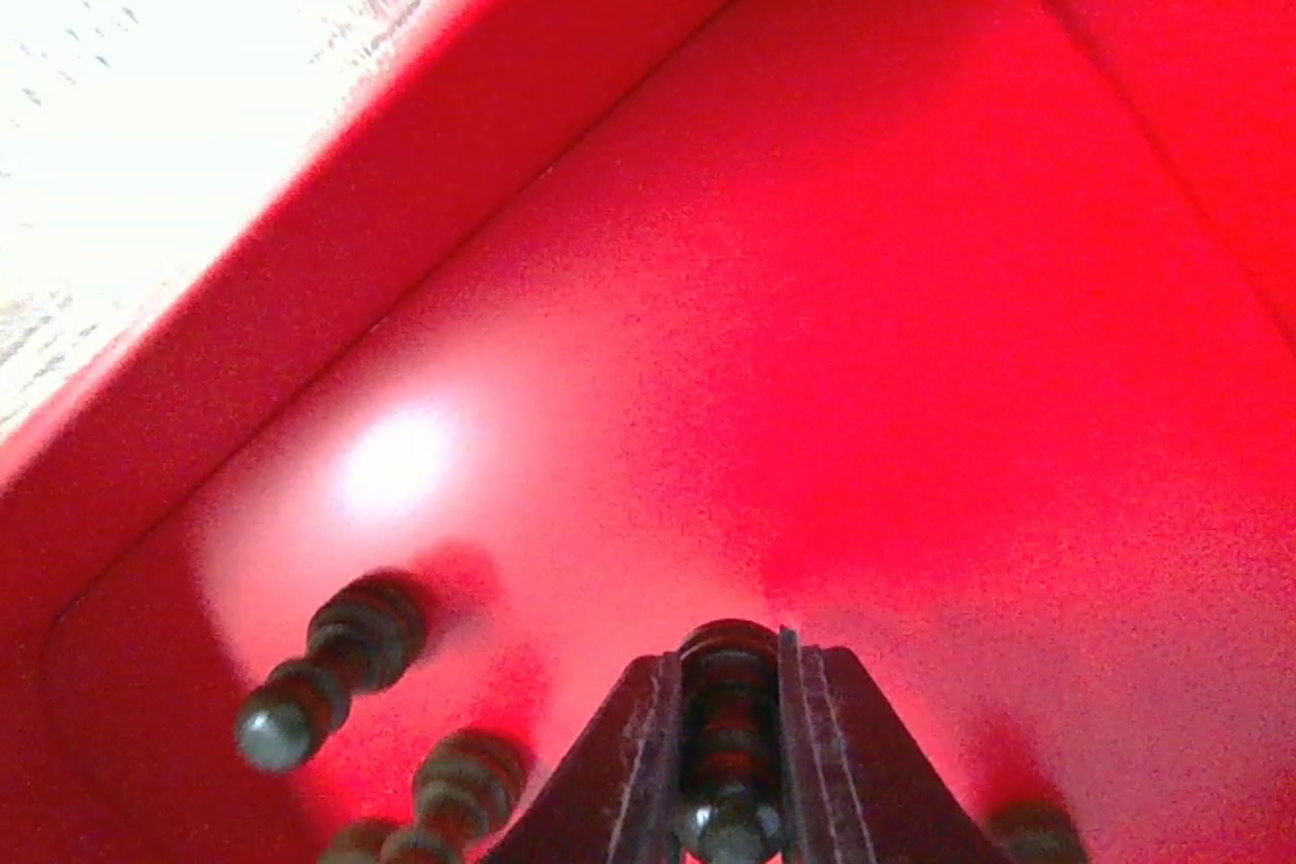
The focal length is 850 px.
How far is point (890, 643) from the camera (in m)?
0.12
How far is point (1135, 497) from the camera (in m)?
0.11
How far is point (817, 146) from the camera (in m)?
0.10
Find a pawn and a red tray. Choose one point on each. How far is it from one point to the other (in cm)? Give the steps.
Pawn: at (368, 623), depth ≈ 11.7 cm
Red tray: at (912, 289), depth ≈ 10.4 cm
Difference across the image ≈ 8.6 cm
Depth difference = 11.7 - 10.4 = 1.3 cm
Total distance = sqrt(difference across the image^2 + depth difference^2) = sqrt(8.6^2 + 1.3^2) = 8.7 cm
